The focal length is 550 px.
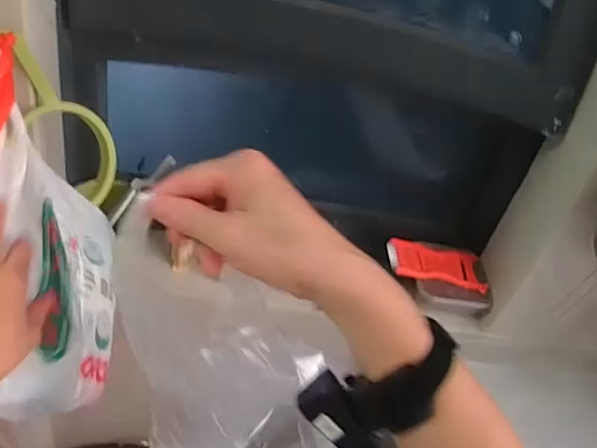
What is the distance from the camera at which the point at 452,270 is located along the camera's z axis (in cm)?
83.7

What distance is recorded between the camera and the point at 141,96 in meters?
0.939

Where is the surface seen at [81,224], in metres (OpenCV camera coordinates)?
(-0.203, 0.000, 0.488)

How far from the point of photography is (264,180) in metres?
0.307

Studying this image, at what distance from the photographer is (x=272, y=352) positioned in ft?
1.336

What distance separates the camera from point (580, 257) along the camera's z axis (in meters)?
0.694

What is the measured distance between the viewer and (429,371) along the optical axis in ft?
0.988

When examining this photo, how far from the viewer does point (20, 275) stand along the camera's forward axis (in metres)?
0.368

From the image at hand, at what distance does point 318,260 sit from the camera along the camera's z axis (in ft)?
0.984

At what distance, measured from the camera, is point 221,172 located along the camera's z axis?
0.309 metres
